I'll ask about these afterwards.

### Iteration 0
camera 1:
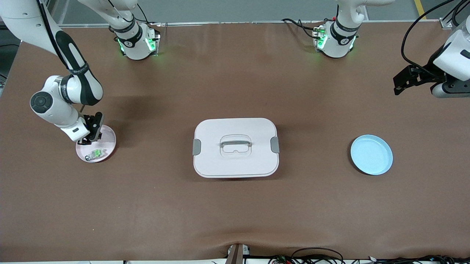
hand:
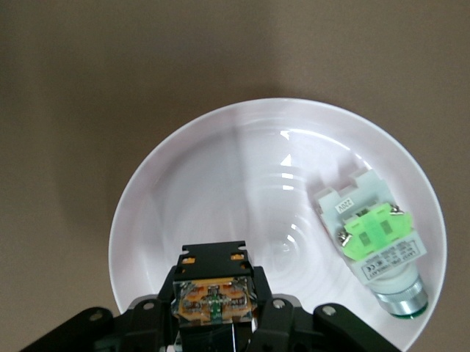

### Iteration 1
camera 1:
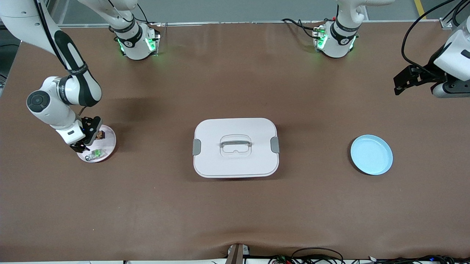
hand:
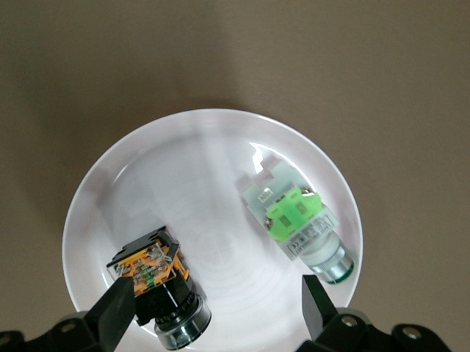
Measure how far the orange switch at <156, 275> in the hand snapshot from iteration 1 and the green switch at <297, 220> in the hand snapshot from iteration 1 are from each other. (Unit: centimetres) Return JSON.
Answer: {"estimate_cm": 8.8}
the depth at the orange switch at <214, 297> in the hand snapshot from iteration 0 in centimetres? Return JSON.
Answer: {"estimate_cm": 11.6}

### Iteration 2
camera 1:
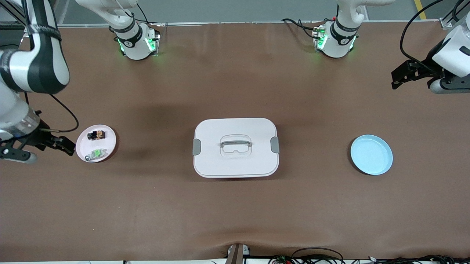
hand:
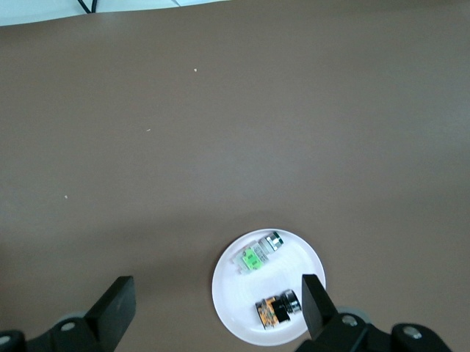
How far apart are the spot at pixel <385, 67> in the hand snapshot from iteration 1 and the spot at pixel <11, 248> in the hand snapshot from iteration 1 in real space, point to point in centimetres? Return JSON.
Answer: {"estimate_cm": 26.7}
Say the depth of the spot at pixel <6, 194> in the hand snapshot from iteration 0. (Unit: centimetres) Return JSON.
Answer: {"estimate_cm": 16.8}
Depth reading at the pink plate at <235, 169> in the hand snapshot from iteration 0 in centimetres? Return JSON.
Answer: {"estimate_cm": 16.2}
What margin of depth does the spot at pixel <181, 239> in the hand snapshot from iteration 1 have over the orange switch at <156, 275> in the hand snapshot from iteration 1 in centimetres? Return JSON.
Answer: {"estimate_cm": 2.6}
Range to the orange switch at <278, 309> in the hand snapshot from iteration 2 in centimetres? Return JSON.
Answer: {"estimate_cm": 44.0}
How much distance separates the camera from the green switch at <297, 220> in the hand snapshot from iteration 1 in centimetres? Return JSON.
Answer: {"estimate_cm": 16.1}
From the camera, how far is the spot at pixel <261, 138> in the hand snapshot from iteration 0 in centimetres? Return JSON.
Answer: {"estimate_cm": 15.6}
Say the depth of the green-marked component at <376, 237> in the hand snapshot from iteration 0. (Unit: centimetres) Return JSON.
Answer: {"estimate_cm": 13.9}
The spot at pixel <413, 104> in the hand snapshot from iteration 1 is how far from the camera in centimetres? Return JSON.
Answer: {"estimate_cm": 18.5}
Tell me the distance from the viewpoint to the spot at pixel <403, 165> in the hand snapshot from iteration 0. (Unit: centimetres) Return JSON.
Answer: {"estimate_cm": 14.6}
